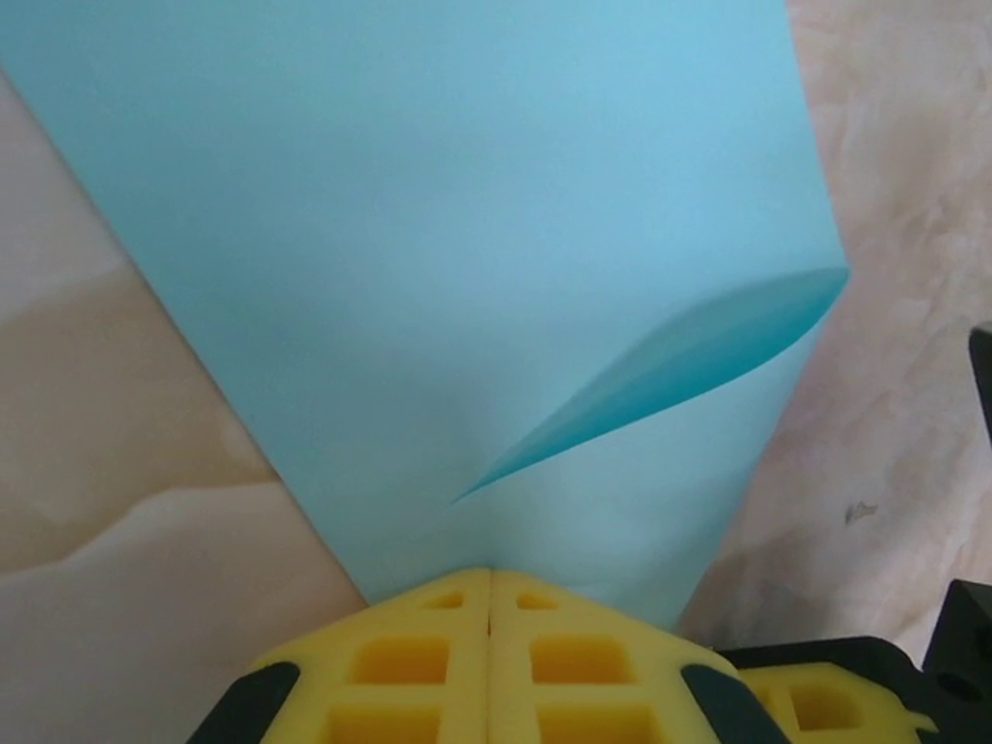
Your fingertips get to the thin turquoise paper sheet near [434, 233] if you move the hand 0.3 inches left, 2.2 inches up and 0.2 inches forward.
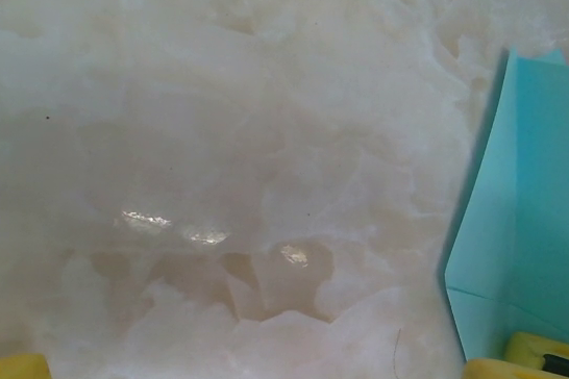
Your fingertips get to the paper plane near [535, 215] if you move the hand 4.7 inches right, 0.0 inches up and 3.6 inches forward.
